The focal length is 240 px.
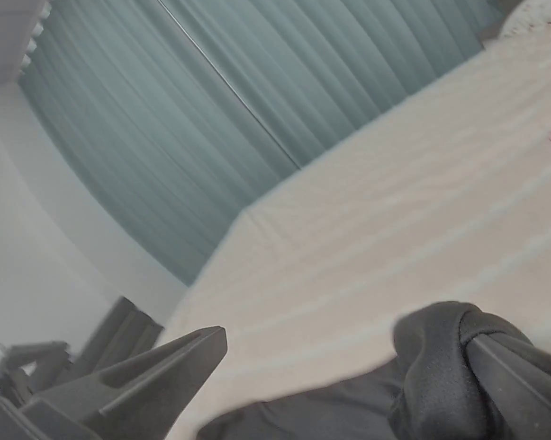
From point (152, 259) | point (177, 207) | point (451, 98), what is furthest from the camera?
point (152, 259)

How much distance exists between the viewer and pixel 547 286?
0.118 meters

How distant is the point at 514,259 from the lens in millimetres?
158

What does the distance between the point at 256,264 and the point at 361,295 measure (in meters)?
0.379

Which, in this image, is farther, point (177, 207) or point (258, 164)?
point (177, 207)

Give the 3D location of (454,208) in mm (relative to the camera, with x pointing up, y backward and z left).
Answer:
(13, -267, -234)

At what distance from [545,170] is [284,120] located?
4.434 feet

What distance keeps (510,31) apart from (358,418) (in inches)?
51.73

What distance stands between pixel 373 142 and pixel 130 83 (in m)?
1.686

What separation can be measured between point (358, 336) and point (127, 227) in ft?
8.160

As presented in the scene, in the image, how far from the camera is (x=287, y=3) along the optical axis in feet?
3.400

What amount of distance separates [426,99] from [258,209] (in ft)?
2.747

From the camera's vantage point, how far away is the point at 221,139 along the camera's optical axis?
5.087 feet

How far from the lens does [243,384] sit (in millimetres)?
319

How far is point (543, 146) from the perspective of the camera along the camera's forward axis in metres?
0.194

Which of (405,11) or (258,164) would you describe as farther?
(258,164)

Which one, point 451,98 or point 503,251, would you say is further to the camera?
point 451,98

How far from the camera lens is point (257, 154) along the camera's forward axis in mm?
1542

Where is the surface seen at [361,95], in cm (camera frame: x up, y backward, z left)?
(69.6, -120.3, -45.8)

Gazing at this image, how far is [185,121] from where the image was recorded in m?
1.545

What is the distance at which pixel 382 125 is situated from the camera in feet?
2.697

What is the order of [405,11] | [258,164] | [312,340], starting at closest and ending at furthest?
[312,340] → [405,11] → [258,164]

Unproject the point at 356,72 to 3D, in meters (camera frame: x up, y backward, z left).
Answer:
(0.807, -1.146, -0.409)
